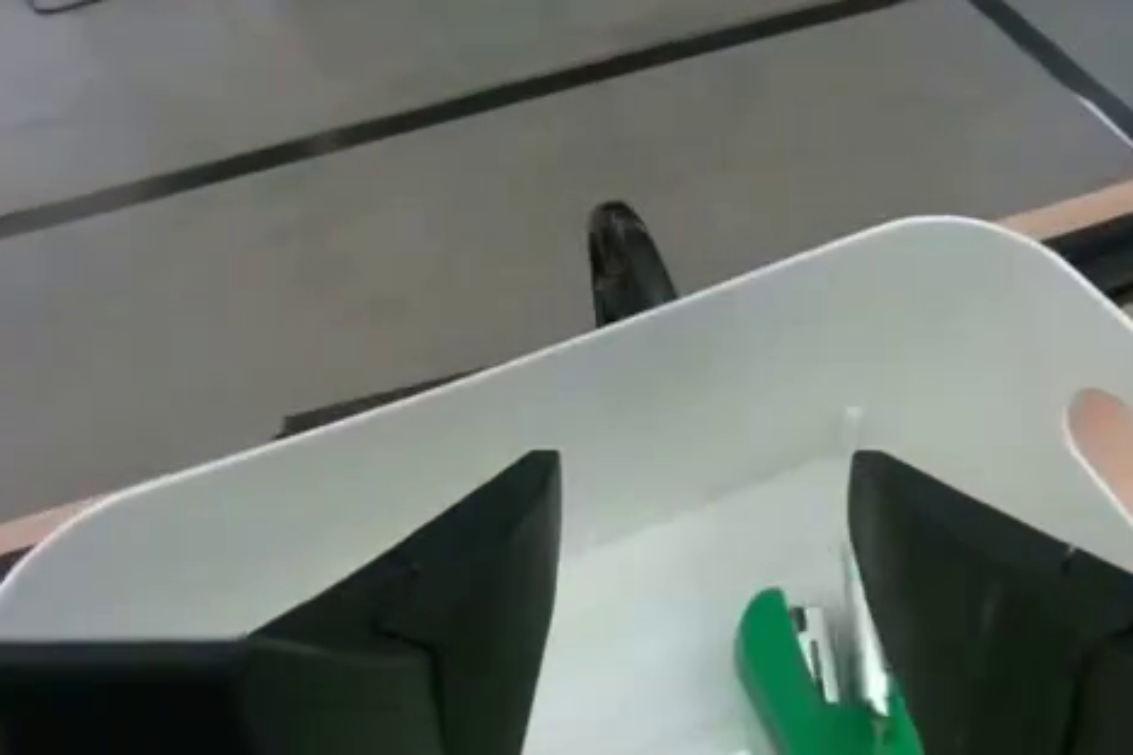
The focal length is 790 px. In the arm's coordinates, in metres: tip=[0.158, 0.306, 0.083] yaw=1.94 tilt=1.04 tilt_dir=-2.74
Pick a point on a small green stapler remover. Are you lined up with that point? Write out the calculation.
Small green stapler remover: at (814, 678)
Where the gripper would land, going straight down: (710, 673)
Gap right in the image: about 0.020 m
Gap up in the image: about -0.006 m
Image right, in the arm's axes = (cos(yaw), sin(yaw)) = (cos(1.94), sin(1.94)) = (-0.361, 0.933)
Image up, in the arm's axes = (-sin(yaw), cos(yaw)) = (-0.933, -0.361)
Move = gap right * image right + gap up * image up = 0.020 * (-0.361, 0.933) + (-0.006) * (-0.933, -0.361) = (-0.002, 0.021) m
New position = tip + move = (0.158, 0.306) + (-0.002, 0.021) = (0.156, 0.327) m
Length of the move = sqrt((-0.002)^2 + 0.021^2) = 0.021 m
Lined up (within 0.02 m)? 0.021 >= 0.02, so no
